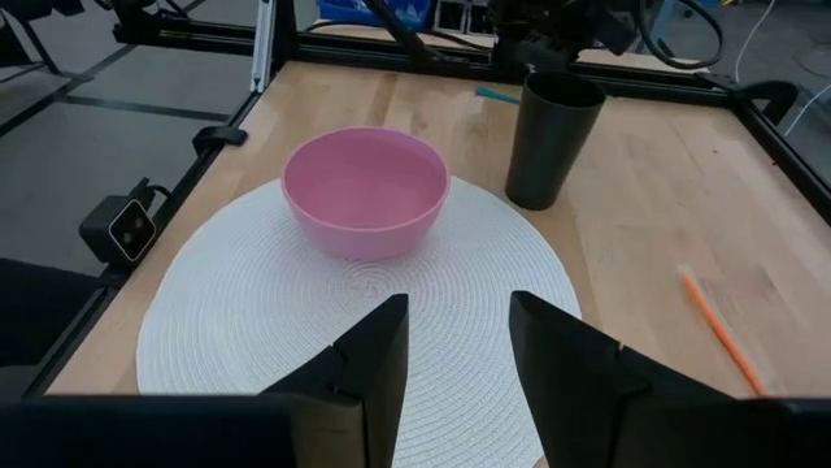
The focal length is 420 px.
Which edge of the photo, right or left, is the black cup at pixel <553, 137> farther from?
=> left
If I poke the black cup at pixel <553, 137> on its left side, will it slide toward the centre of the photo?
=> no
